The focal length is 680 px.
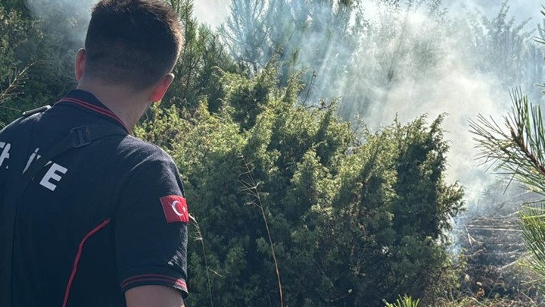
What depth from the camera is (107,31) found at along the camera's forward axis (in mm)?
2104

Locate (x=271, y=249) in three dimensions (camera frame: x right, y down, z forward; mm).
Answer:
(-6, 586, 4224)

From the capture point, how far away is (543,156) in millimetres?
1503

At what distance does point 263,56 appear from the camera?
28.5ft

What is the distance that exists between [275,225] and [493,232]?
10.3ft

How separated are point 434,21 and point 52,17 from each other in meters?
5.38

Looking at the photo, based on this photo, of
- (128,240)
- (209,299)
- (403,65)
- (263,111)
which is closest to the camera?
(128,240)

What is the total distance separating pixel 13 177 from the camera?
6.26 ft

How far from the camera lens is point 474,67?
37.0ft

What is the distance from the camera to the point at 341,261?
14.1ft

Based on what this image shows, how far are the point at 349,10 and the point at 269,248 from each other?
5.38 meters

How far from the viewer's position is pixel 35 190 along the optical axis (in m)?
1.85

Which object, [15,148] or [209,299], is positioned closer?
[15,148]

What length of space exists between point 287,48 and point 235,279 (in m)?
4.88

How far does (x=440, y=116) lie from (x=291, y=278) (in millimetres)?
1605

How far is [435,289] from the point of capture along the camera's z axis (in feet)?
14.5

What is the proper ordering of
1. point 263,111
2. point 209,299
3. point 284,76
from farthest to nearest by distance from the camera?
point 284,76
point 263,111
point 209,299

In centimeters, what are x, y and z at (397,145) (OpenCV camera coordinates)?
(89, -6, 481)

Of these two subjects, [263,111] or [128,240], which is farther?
[263,111]

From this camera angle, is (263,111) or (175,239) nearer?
(175,239)

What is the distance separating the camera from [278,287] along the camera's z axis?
431cm

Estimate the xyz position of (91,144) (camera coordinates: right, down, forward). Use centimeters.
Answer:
(-49, -3, 187)

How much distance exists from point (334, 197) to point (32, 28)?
18.6 feet
